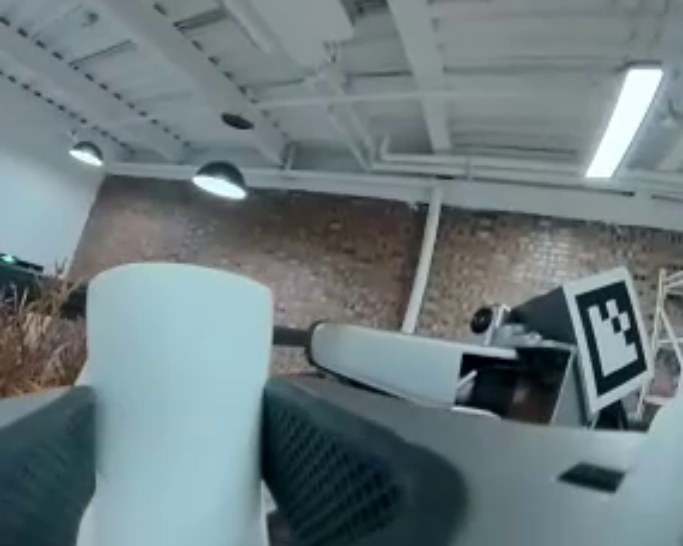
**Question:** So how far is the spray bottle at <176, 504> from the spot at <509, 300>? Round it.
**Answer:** 493 centimetres.

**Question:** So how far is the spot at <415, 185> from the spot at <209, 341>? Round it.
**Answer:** 497 centimetres.

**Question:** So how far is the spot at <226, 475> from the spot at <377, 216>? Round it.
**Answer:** 516 centimetres.

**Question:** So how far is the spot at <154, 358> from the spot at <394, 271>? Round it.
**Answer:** 497 centimetres.

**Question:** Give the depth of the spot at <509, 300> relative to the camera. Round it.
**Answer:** 457 centimetres.

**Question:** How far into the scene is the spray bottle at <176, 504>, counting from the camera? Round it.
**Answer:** 8 centimetres.

